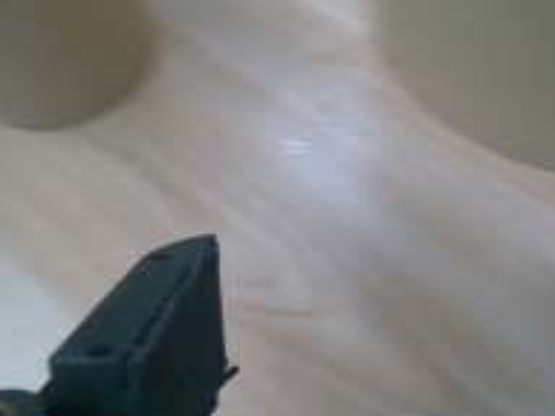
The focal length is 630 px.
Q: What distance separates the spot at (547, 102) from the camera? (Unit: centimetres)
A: Around 13.3 centimetres.
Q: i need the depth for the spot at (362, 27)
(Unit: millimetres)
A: That's 188 millimetres.
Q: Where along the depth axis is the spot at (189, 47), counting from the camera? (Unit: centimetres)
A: Somewhere near 19.3 centimetres.
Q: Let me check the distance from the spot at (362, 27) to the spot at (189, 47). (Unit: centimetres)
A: 5.2 centimetres or so.
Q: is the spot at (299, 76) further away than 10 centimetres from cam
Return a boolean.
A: True
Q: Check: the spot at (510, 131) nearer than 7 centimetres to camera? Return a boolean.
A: False
